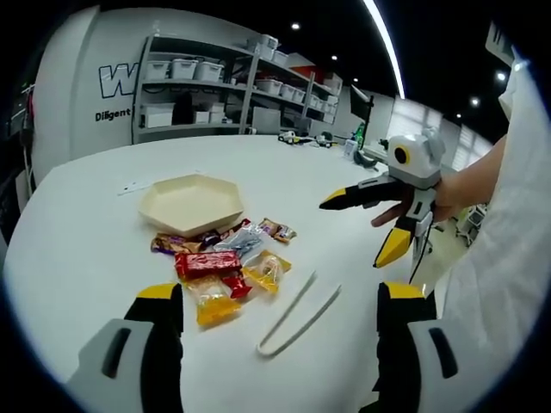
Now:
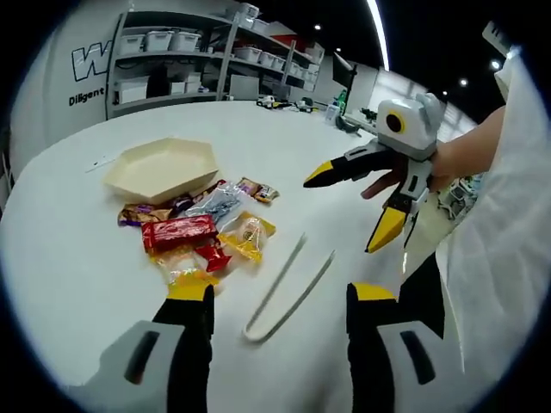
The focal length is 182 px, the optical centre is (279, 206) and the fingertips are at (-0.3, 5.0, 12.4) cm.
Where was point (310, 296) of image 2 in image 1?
[317, 322]
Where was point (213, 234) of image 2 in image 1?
[238, 268]
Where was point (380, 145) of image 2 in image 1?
[390, 178]
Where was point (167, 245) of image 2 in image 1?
[198, 274]
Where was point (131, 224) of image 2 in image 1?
[163, 251]
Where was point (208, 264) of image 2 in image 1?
[232, 292]
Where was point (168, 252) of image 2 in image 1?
[198, 279]
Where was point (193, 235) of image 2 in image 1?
[220, 267]
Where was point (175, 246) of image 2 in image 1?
[204, 275]
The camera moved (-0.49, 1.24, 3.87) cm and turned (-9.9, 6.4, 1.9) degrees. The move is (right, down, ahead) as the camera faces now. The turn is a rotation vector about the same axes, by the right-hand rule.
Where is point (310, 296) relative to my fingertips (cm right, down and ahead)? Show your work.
In image 1: (317, 322)
Lens distortion: too large to triangulate
Estimated depth ~ 17.3 cm
Right of the camera ~ 3.3 cm
Down from the camera ~ 9.5 cm
Offset = (right, down, depth) - fingertips = (3.3, 9.5, 17.3) - (-0.3, 5.0, 12.4) = (3.6, 4.5, 4.9) cm
Between the fingers? no
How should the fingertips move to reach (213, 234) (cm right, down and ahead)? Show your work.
In image 1: (238, 268)
Lens distortion: small
Without the rotation = (238, 268) rotated by (9.9, -6.4, -1.9) degrees = (220, 237)
Disparity in x = 220 - 213 = 7 px, too small to triangulate
Estimated depth ~ 18.9 cm
Right of the camera ~ -7.2 cm
Down from the camera ~ 3.1 cm
Offset = (right, down, depth) - fingertips = (-7.2, 3.1, 18.9) - (-0.3, 5.0, 12.4) = (-6.9, -1.9, 6.5) cm
Between the fingers? no
